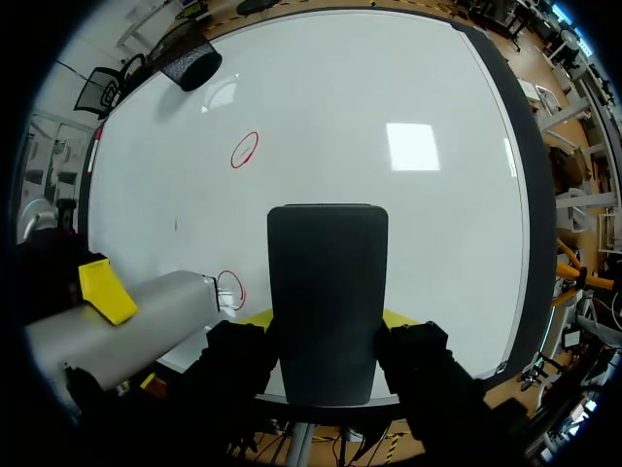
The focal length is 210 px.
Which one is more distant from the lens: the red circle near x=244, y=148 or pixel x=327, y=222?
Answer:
The red circle near x=244, y=148.
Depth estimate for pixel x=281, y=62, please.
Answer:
8 in.
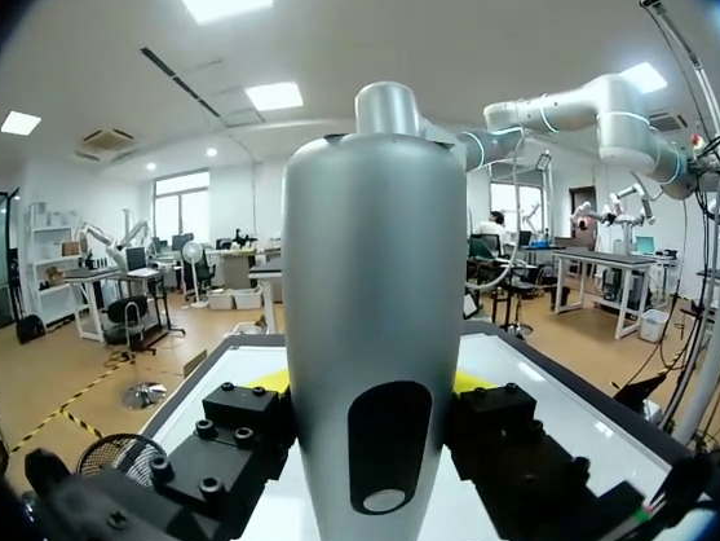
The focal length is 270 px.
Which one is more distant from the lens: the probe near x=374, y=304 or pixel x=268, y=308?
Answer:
Pixel x=268, y=308.
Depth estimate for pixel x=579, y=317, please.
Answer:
95 in.
